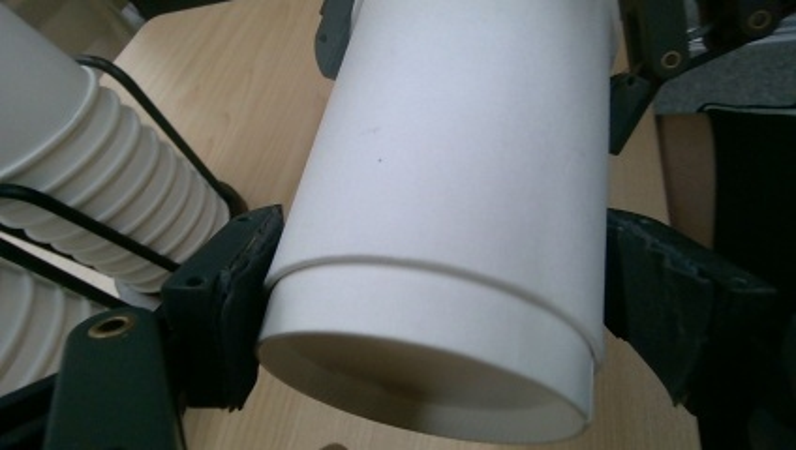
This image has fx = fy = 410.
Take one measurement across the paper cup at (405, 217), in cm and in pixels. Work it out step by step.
True size: about 6.0 cm
Opposite edges: (290, 214), (603, 223)
Size in the image = sqrt((603 - 290)^2 + (223 - 214)^2) = 313 px
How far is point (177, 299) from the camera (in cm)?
6.6
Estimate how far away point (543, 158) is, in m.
0.07
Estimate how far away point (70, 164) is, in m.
0.19
